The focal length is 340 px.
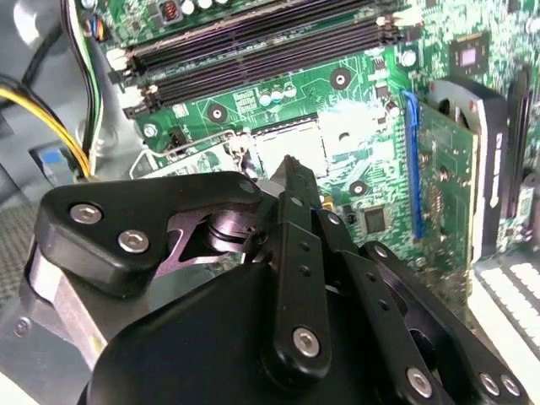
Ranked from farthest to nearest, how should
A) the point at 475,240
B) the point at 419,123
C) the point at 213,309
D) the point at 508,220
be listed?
the point at 508,220 → the point at 419,123 → the point at 475,240 → the point at 213,309

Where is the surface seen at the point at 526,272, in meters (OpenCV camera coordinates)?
(0.188, 0.053, 0.242)

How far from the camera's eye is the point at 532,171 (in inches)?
8.58

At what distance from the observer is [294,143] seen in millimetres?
207

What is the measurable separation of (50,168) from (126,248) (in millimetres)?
202

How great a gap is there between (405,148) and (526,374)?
0.148 m

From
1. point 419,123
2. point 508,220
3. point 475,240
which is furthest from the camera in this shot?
point 508,220

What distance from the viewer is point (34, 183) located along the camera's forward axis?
0.232m

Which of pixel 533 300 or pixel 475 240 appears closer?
pixel 475 240

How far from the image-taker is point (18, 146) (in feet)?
0.727

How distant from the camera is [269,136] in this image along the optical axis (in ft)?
0.677

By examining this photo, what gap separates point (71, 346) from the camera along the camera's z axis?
0.125 m

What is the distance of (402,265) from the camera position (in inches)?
4.76

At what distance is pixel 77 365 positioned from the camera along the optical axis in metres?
0.126

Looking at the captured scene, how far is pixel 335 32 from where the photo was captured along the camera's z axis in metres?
0.176

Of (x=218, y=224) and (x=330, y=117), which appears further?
(x=330, y=117)

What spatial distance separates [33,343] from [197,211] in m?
0.075

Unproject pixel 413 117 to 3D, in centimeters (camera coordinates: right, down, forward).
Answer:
(8.2, -4.7, 18.9)

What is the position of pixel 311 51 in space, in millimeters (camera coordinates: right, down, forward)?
(23, -80, 180)

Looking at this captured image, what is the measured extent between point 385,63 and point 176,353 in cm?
18.5

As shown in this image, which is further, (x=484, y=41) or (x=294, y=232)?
(x=484, y=41)

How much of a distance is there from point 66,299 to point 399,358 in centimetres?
7.3

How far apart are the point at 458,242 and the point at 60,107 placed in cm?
24.8
